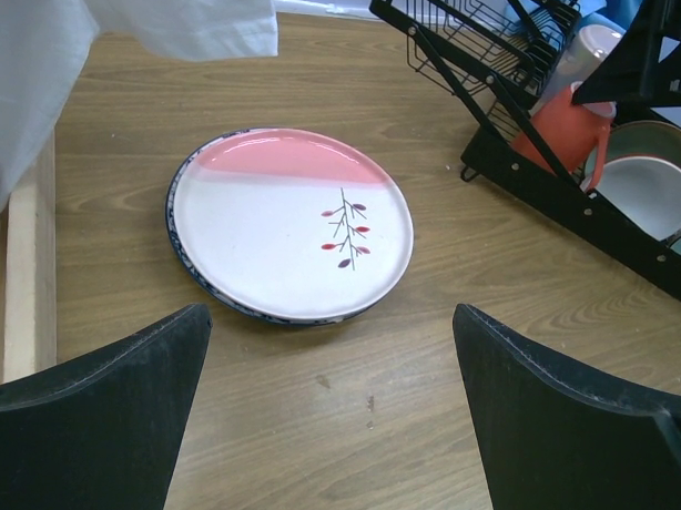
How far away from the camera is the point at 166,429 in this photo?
0.12 m

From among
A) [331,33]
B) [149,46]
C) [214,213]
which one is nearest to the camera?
[149,46]

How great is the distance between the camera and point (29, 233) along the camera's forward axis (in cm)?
30.2

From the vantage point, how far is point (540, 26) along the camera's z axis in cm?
66.2

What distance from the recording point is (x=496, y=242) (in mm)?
495

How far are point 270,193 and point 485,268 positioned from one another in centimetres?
24.4

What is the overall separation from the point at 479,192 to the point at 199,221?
0.34 meters

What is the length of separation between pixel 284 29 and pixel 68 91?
39.7 cm

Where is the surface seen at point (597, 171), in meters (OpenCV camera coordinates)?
(0.284, -0.093, 0.472)

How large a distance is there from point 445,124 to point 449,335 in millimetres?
305

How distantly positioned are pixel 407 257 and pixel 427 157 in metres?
0.20

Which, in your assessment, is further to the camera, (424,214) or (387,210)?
(424,214)

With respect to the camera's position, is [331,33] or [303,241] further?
[331,33]

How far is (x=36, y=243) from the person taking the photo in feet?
0.99

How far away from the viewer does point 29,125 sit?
0.888ft

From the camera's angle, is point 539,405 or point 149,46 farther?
point 149,46

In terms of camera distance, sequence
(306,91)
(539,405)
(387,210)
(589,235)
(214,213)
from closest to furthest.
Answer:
(539,405), (214,213), (387,210), (589,235), (306,91)

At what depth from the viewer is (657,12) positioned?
364 millimetres

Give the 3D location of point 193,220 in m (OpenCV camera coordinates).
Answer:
(-0.119, -0.028, 0.353)

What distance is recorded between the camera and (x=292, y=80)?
54.1 cm

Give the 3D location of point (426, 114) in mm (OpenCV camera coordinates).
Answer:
(116, -188, 582)

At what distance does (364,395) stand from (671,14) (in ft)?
1.36

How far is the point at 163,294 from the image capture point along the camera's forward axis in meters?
0.36
